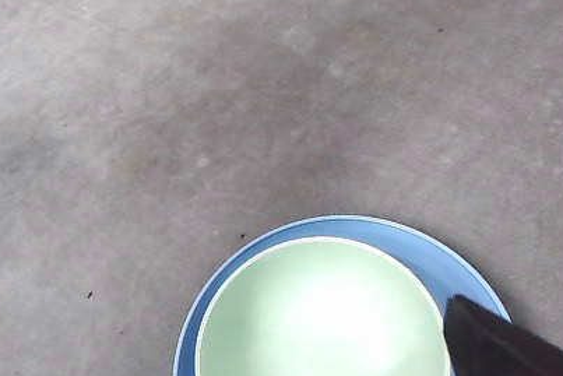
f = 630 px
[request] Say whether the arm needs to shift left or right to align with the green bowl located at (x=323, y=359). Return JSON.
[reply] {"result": "right"}
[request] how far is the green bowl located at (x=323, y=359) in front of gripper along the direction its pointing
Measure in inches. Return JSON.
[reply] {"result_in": 8.5}
